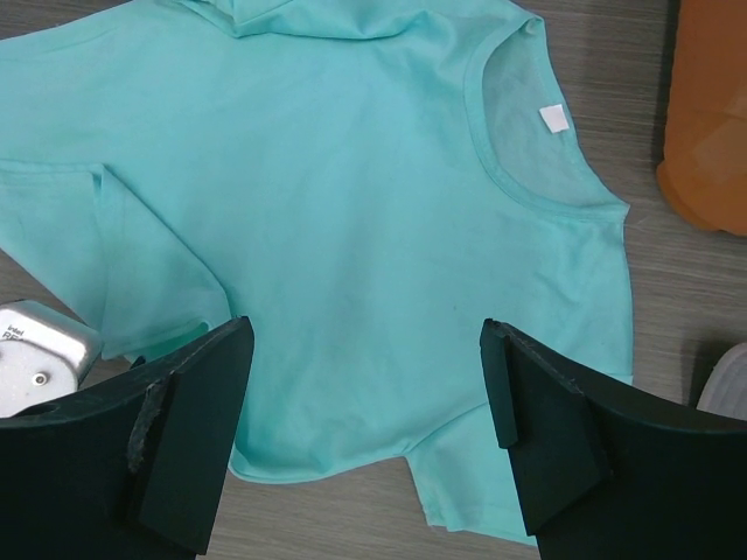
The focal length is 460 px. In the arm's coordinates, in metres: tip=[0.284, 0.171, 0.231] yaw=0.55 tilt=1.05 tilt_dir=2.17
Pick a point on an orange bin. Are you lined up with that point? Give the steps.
Orange bin: pixel (712, 128)
Spot straight below the gripper: (390, 351)
Offset right in the picture ≈ 0.210 m
Offset up in the picture ≈ 0.141 m
Picture right, in the arm's axes = (cos(yaw), sin(yaw)) = (cos(0.55), sin(0.55)) = (0.853, 0.523)
Picture up, in the arm's axes = (-sin(yaw), cos(yaw)) = (-0.523, 0.853)
Move = offset right × picture right + offset up × picture up = 0.210 × (0.853, 0.523) + 0.141 × (-0.523, 0.853) = (0.105, 0.230) m
Target = tip + move = (0.284, 0.171) + (0.105, 0.230) = (0.389, 0.401) m
Length of the move = √(0.105² + 0.230²) = 0.253 m
Lined up (within 0.02 m)? 0.253 ≥ 0.02, so no
